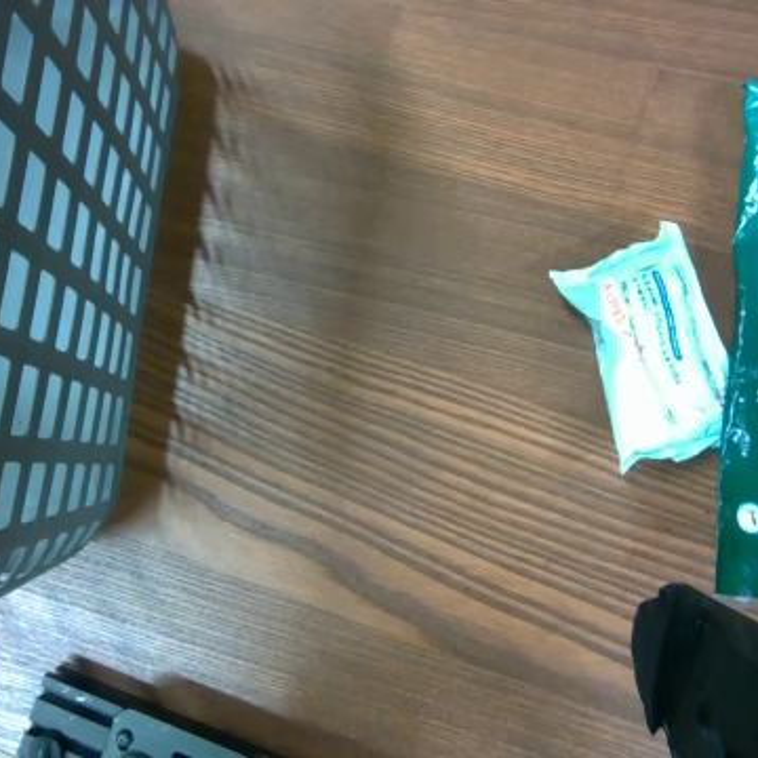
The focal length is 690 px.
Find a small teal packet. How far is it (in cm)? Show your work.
Location: (639, 297)
Edge pixels: (616, 252), (690, 456)
Span in pixels = sqrt((690 - 616)^2 + (456 - 252)^2) = 217 px
Physical span: about 11.5 cm
Depth = focal length * physical span / span in pixels = 690 * 11.5 / 217 = 36.6 cm
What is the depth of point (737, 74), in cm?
41.3
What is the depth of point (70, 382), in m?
0.30
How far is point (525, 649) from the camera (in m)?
0.38
